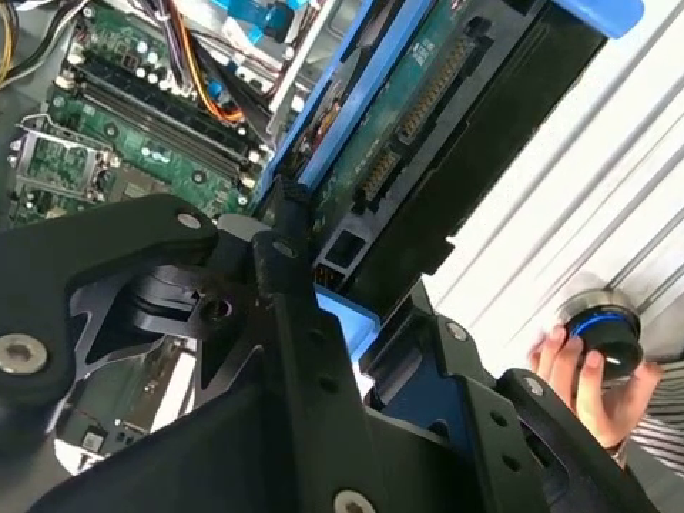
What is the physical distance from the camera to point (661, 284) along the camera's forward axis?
1.670 ft

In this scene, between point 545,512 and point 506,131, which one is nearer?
point 545,512

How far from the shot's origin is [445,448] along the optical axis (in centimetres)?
9.1

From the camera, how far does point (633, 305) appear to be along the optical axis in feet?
1.704

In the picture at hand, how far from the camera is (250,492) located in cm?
6.7

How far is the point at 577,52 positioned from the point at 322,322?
0.069 metres

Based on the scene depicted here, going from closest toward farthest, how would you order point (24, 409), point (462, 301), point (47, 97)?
point (24, 409)
point (47, 97)
point (462, 301)

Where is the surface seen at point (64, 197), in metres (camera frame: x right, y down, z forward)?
(-0.228, -0.049, 0.449)

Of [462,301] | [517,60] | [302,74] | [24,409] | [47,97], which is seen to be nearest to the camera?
[24,409]

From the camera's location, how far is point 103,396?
1.377ft

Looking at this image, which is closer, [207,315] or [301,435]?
[301,435]

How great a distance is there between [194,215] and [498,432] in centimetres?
6.8

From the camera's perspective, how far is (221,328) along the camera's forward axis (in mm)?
107

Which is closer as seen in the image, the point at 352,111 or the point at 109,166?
the point at 352,111

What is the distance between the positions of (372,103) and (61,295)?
0.296ft

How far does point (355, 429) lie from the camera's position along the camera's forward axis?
7.5 cm

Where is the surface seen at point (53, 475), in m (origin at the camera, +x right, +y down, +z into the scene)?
(-0.034, 0.026, 0.064)

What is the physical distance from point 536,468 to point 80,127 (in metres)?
0.426

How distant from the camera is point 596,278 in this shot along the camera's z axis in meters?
0.508

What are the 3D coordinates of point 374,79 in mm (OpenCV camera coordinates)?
(8, -43, 140)

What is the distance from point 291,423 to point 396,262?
6.4 centimetres

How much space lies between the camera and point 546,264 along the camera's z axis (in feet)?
1.648

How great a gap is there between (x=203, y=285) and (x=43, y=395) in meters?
0.050
